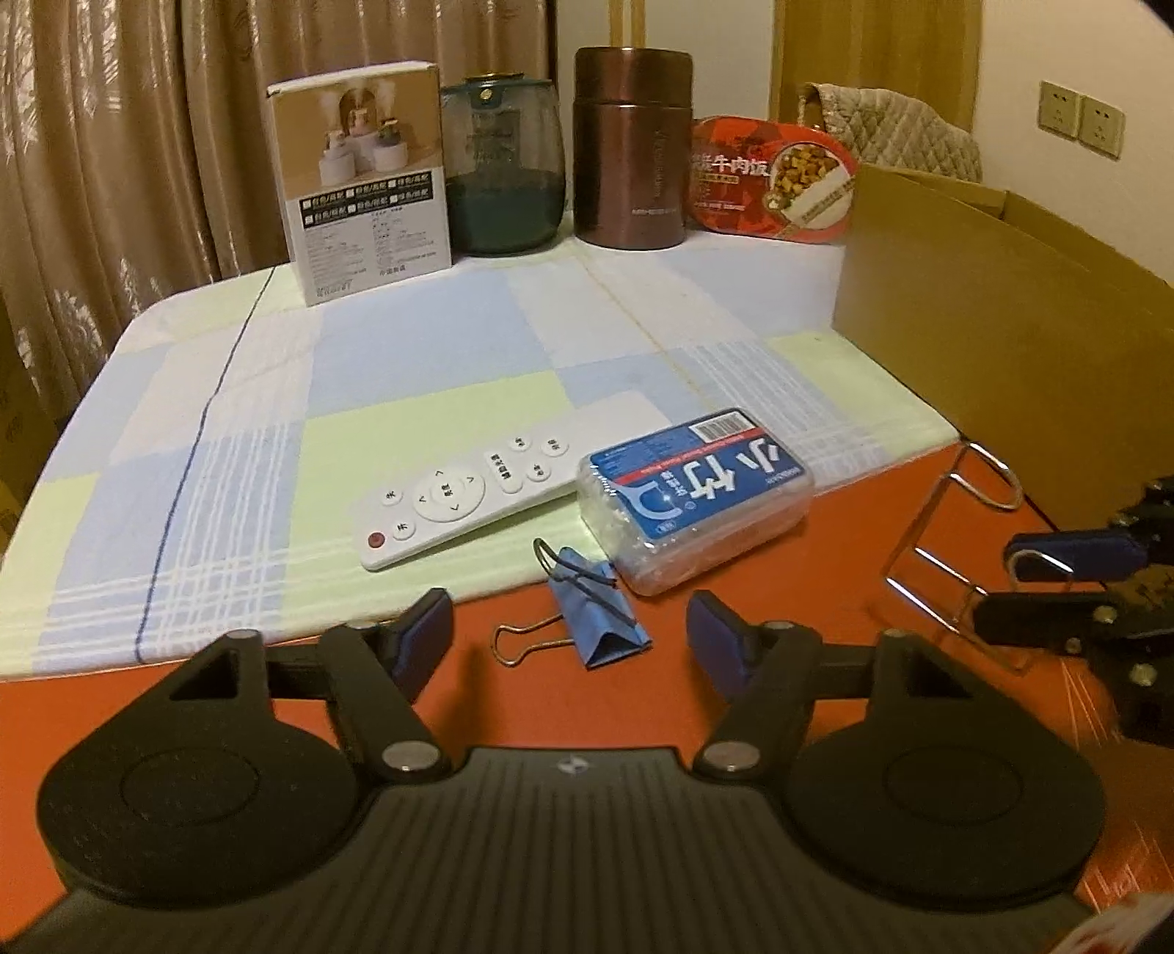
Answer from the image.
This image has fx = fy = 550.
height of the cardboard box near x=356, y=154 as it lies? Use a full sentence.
The cardboard box near x=356, y=154 rises 17.4 centimetres from the table.
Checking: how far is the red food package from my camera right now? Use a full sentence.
Looking through the camera, the red food package is about 49.0 centimetres away.
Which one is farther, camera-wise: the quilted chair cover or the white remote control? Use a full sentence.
As for the quilted chair cover and the white remote control, the farther away is the quilted chair cover.
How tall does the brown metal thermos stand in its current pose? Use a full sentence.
The brown metal thermos rises 17.8 centimetres from the table.
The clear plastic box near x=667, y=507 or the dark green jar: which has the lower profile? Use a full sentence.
The one that's less tall is the clear plastic box.
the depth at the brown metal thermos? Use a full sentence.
Seen from the camera, the brown metal thermos lies at a depth of 39.8 centimetres.
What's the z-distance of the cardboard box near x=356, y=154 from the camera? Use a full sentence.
Measured from the camera, the cardboard box near x=356, y=154 is 34.3 centimetres away.
